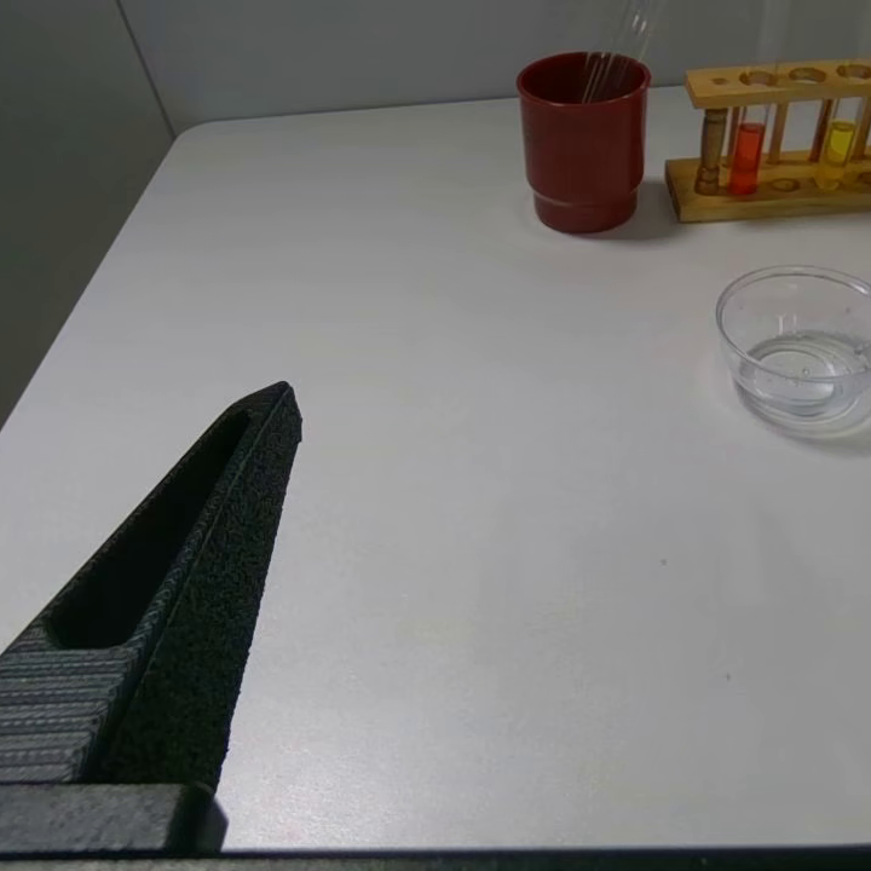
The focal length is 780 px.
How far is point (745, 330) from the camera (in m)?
0.431
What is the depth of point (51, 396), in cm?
43.1
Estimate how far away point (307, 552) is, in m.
0.347
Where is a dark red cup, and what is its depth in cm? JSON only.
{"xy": [582, 137], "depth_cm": 46.3}
